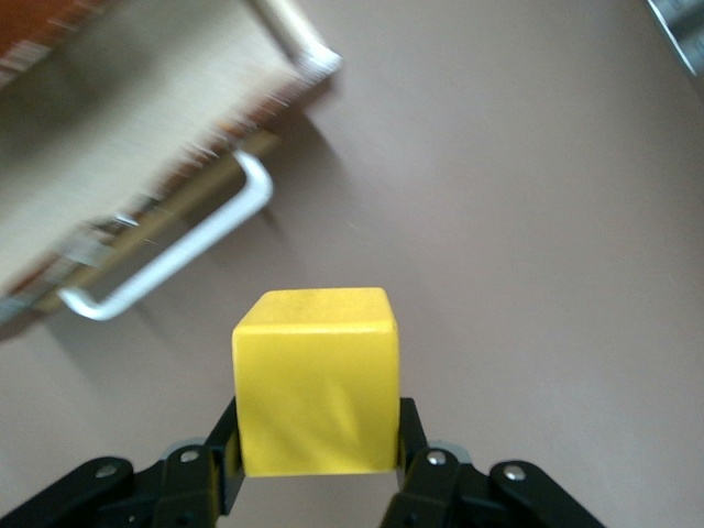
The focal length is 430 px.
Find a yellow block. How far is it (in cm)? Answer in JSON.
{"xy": [314, 351], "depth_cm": 12.4}
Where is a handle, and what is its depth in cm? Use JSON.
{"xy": [245, 204], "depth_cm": 29.2}
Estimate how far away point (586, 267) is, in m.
0.448
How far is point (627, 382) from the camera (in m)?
0.459
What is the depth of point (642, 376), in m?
0.458
